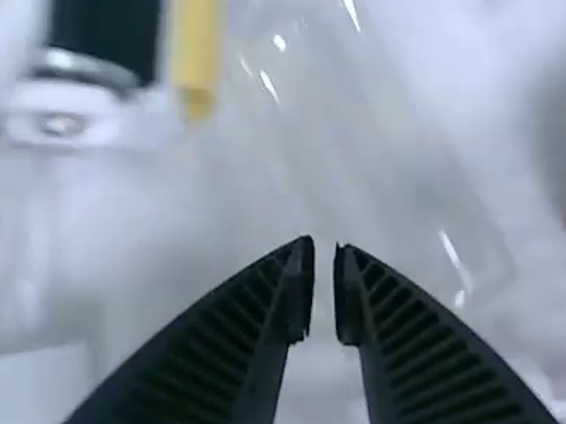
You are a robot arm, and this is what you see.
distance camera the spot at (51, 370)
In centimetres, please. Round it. 18 cm
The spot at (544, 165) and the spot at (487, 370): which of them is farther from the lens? the spot at (544, 165)
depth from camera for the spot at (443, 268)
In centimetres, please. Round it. 16 cm
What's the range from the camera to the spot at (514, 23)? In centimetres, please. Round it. 18 cm
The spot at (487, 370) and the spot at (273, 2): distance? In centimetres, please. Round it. 14 cm
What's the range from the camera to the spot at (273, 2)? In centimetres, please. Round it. 19 cm
